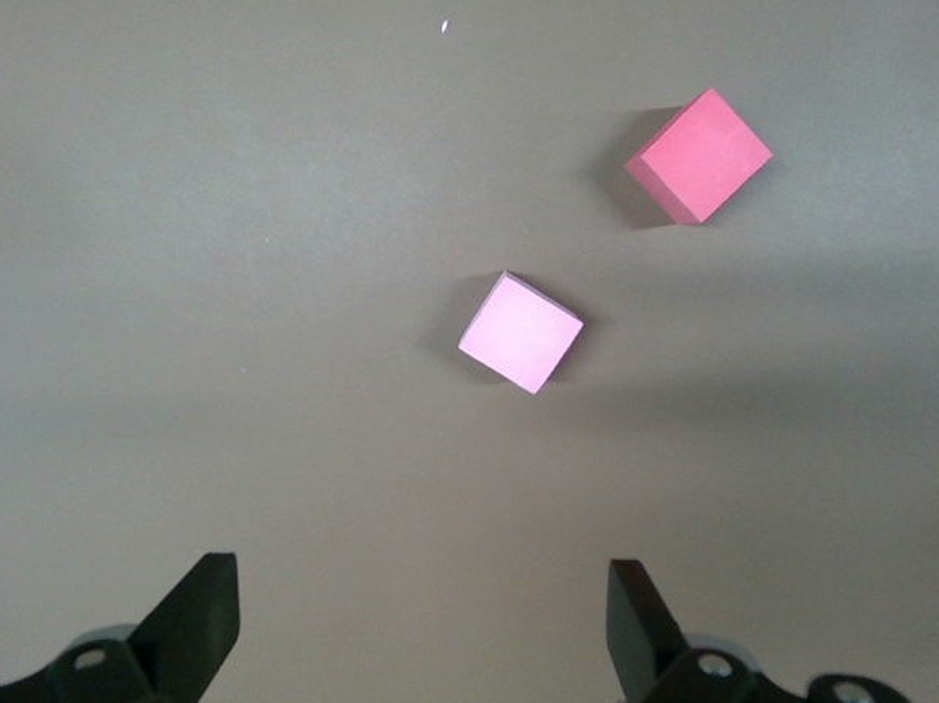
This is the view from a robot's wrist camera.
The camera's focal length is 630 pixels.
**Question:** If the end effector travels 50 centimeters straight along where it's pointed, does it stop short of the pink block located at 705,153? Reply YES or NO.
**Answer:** NO

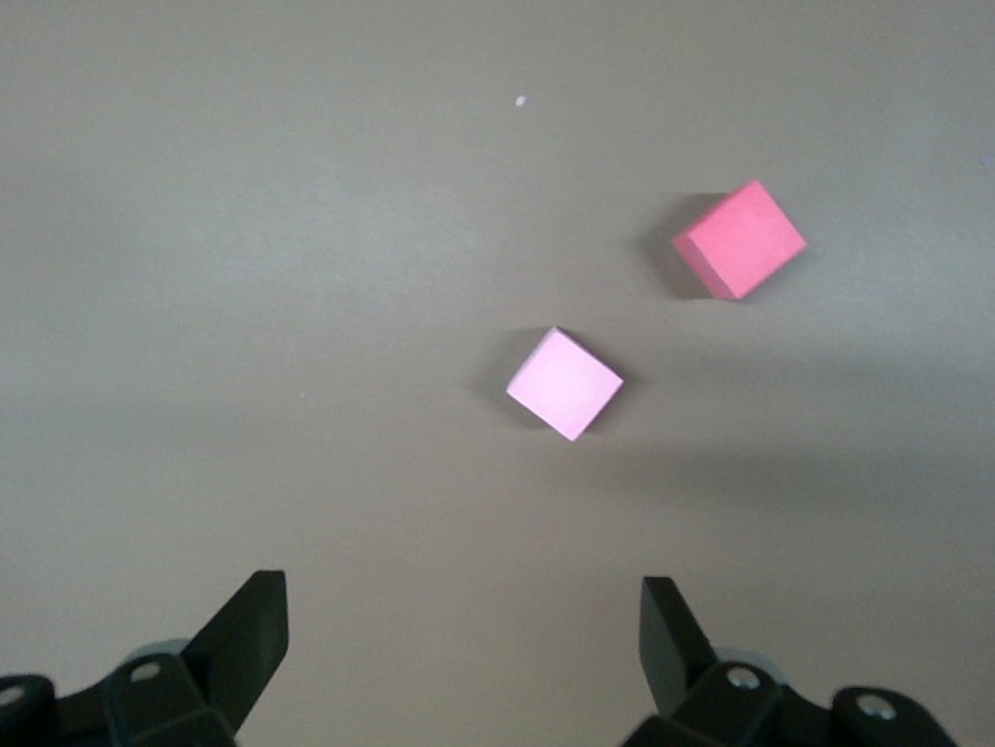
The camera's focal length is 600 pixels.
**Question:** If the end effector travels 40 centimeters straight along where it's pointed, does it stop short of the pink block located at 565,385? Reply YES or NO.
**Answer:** NO

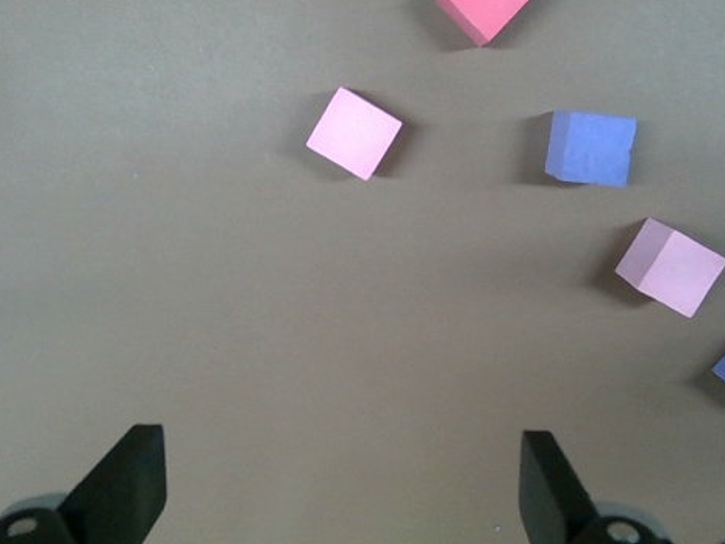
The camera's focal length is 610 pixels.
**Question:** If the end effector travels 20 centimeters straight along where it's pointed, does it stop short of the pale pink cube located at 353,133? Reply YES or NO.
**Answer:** YES

